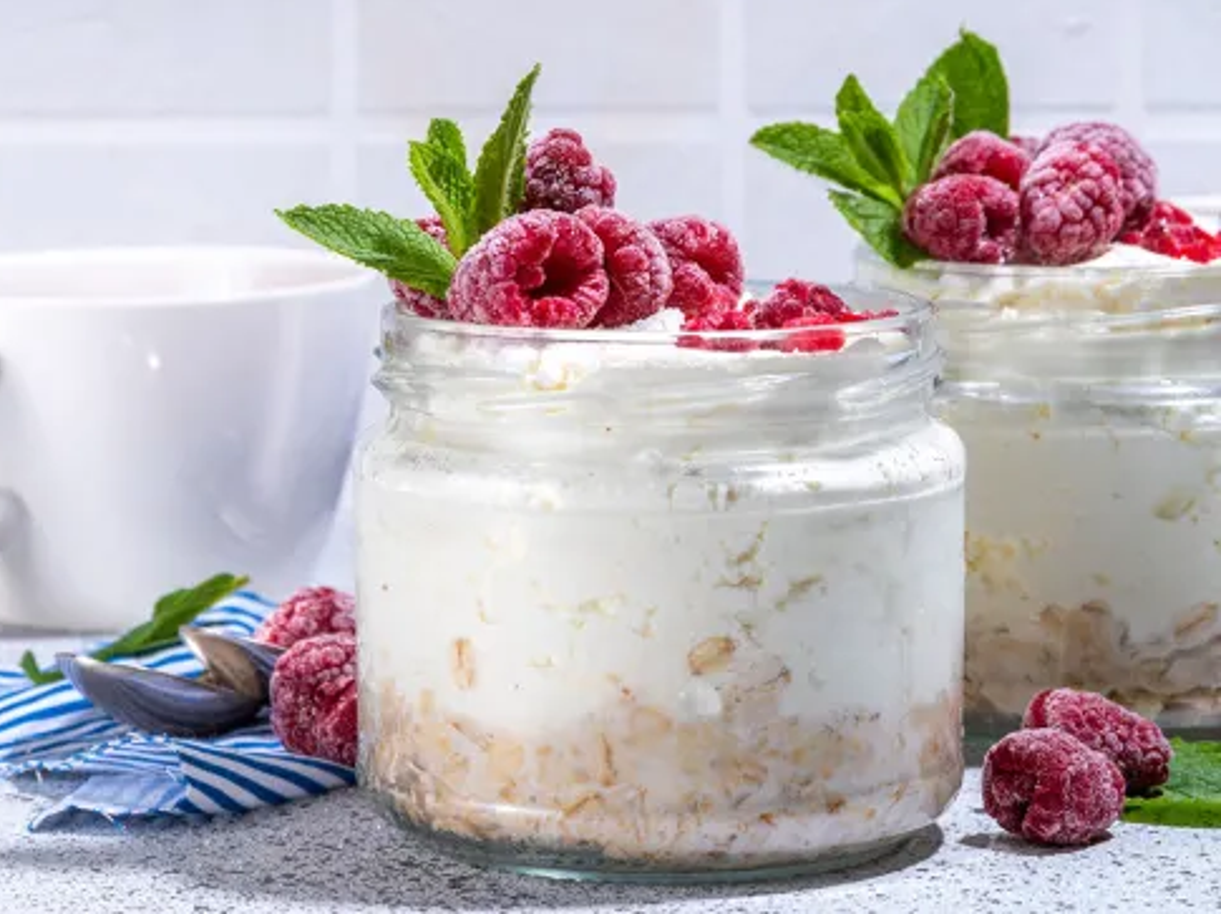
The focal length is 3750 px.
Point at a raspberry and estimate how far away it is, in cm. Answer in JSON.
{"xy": [532, 275], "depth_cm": 52.9}
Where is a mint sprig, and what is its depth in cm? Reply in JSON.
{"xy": [446, 197], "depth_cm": 55.1}
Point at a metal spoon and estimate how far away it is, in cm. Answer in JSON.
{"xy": [157, 698], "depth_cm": 60.7}
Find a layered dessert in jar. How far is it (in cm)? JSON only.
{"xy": [648, 545], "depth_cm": 52.1}
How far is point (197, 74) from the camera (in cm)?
82.4
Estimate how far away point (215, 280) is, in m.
0.74
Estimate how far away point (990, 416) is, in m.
0.59
